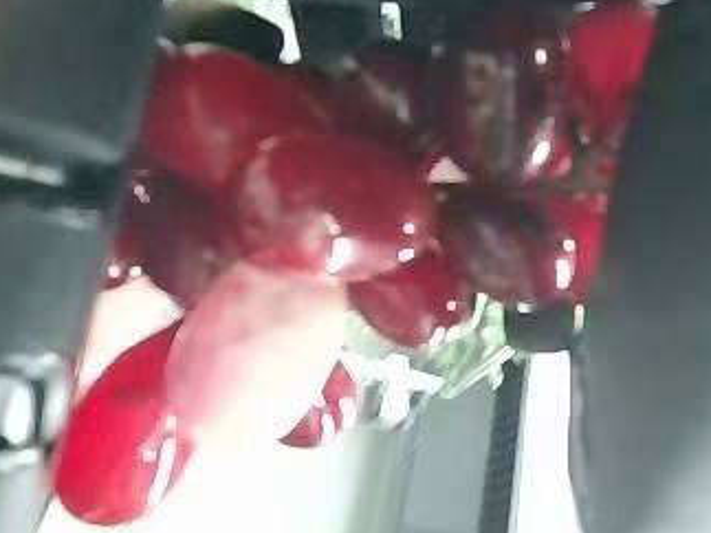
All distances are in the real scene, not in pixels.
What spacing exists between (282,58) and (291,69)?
0.039 ft

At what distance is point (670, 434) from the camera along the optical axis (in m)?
0.064

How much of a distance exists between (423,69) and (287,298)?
0.038 m

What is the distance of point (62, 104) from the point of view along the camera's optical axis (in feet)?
0.246

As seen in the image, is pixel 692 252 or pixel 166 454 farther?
pixel 166 454

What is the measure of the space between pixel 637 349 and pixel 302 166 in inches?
1.88

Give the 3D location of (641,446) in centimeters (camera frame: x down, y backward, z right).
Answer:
(1.9, -6.8, 3.0)

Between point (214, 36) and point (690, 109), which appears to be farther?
point (214, 36)

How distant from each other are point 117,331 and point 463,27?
0.310 ft

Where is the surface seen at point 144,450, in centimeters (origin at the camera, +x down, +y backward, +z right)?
(2.7, -11.0, -3.0)

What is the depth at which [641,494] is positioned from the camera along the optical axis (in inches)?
2.78

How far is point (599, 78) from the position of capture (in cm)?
8.4

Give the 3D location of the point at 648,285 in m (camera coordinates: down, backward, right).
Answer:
(0.002, -0.061, 0.028)

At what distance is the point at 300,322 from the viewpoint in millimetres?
100

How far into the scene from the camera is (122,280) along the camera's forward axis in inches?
4.55

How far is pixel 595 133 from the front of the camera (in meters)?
0.087

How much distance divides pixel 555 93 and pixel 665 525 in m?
0.054

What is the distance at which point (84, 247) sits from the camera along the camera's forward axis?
0.079 meters

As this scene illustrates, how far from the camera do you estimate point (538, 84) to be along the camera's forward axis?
8.4 centimetres

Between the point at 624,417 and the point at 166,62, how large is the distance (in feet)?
0.246
